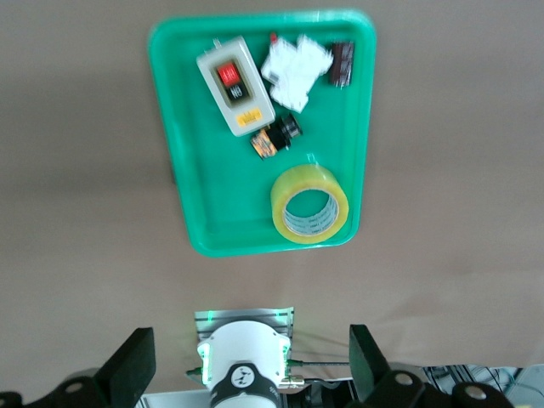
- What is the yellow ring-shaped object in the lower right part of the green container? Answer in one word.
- Tape
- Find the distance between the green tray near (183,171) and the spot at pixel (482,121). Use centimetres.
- 43.5 centimetres.
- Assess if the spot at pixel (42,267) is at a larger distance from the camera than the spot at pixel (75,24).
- Yes.
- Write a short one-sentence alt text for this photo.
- A green tray holding a roll of yellow tape, a grey switch box and a few small items sits on a brownish surface in front of a robot gripper.
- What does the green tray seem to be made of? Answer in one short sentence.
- It seems to be made of plastic.
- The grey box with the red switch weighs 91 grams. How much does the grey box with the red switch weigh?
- 91 grams
